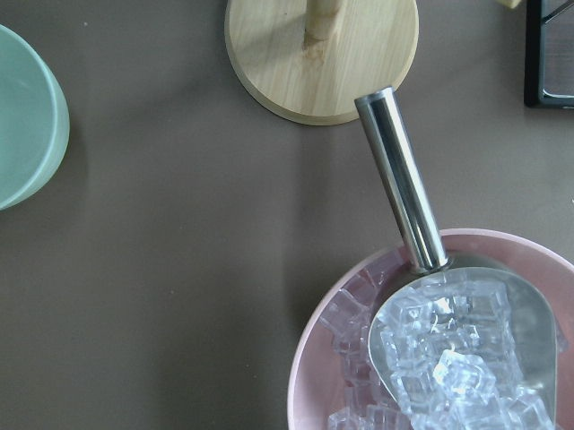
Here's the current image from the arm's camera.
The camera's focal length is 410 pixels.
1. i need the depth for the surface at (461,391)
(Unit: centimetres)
23.9 centimetres
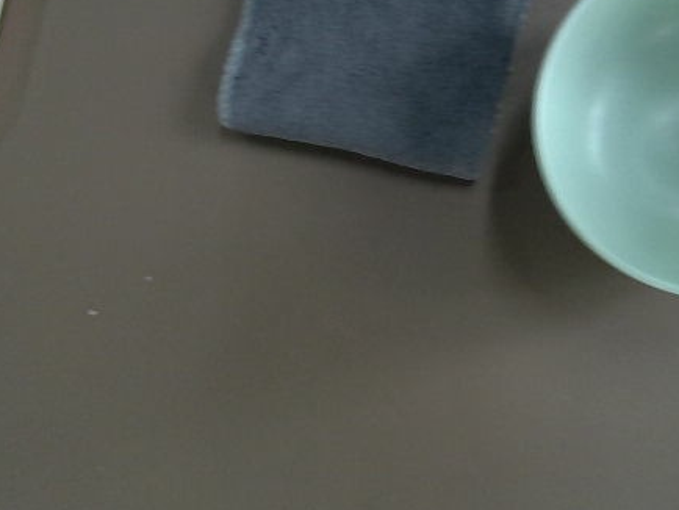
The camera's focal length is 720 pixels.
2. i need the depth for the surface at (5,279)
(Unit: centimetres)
36.2 centimetres
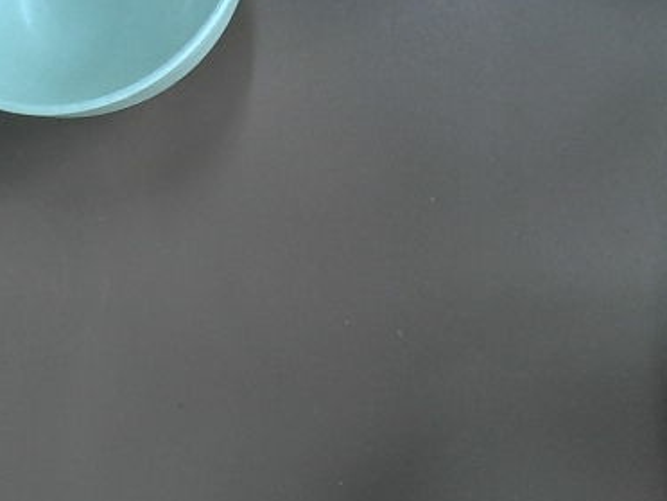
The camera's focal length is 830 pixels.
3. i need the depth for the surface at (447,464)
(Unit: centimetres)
30.5 centimetres
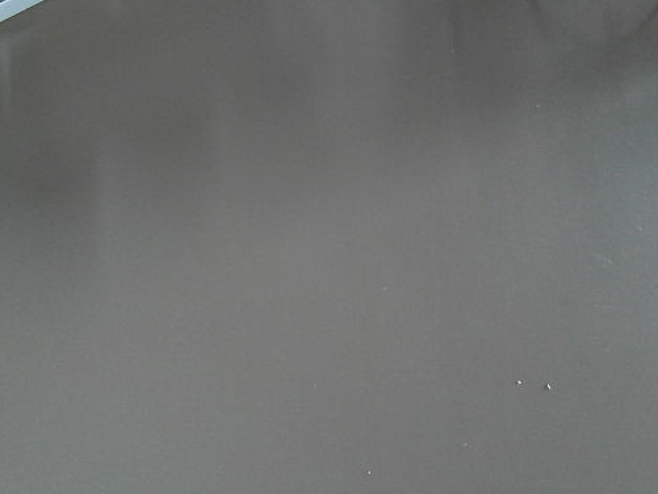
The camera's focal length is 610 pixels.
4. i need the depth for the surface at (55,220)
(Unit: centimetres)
33.9 centimetres
